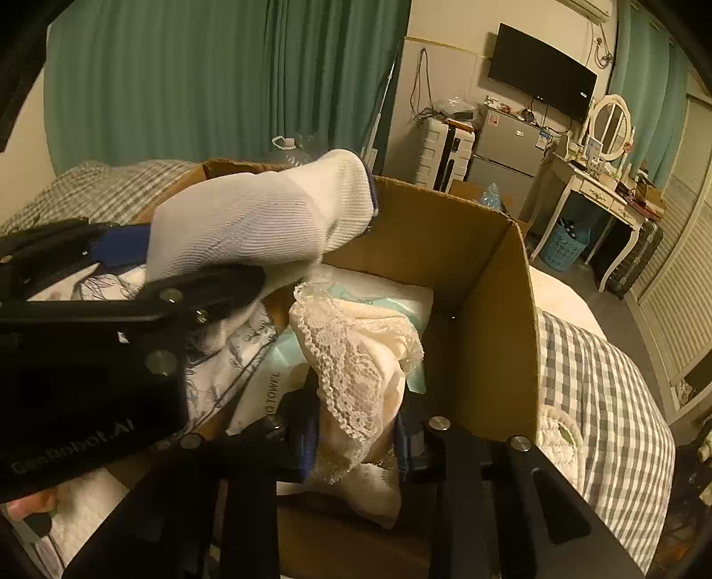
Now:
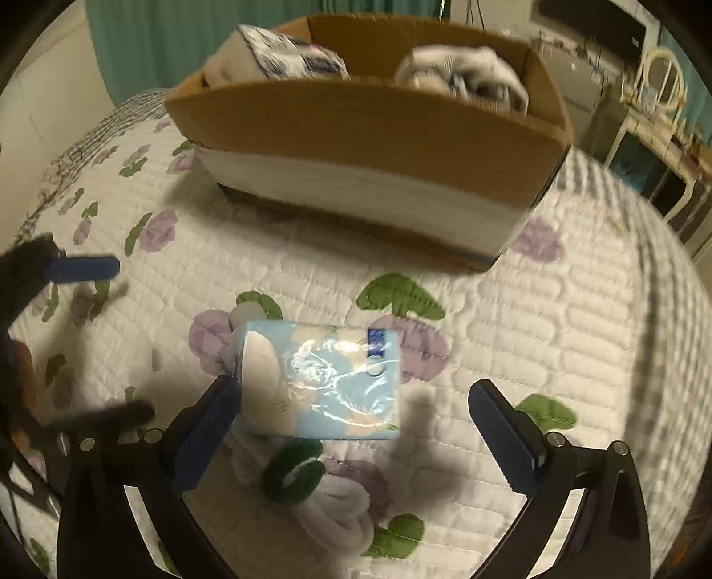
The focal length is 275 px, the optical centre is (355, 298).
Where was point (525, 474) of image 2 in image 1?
on the gripper
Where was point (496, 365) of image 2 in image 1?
out of view
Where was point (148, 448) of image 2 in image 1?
on the gripper
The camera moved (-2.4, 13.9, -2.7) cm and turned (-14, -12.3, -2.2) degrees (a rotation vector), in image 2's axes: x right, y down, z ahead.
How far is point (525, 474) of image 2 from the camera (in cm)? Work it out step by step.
Same point in image 1: it moves with the camera, so can't triangulate
Depth by eye ≈ 5.7 cm
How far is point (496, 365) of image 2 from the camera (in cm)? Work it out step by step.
Same point in image 1: out of view, so can't triangulate
Depth by eye ≈ 13.7 cm
